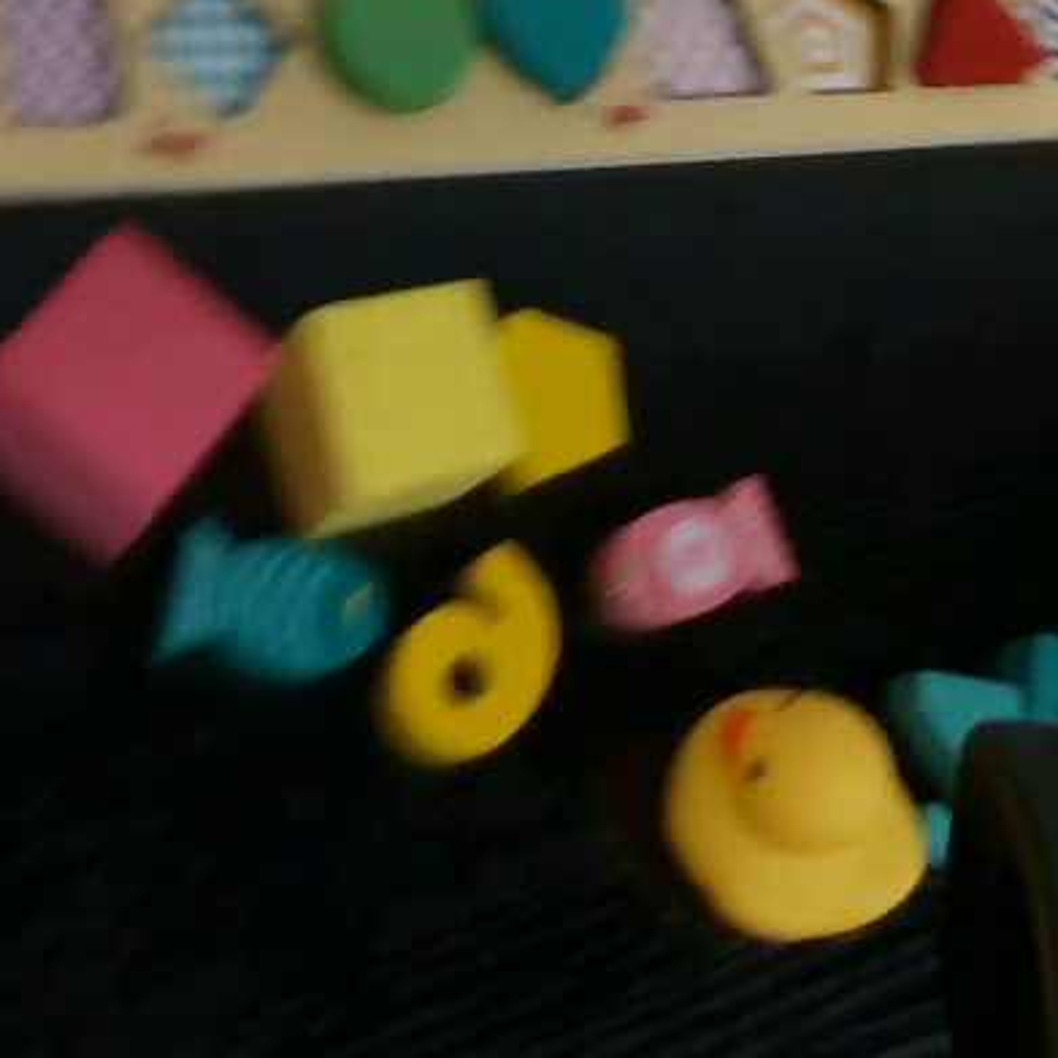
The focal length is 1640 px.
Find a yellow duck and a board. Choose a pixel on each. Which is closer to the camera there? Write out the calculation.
Yellow duck: at (786, 810), depth: about 30.6 cm
Board: at (404, 147), depth: about 37.4 cm
Compare the depths: 30.6 < 37.4
Closer to the camera: yellow duck
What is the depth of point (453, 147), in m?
0.379
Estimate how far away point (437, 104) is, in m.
0.377
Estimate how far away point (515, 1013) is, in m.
0.318
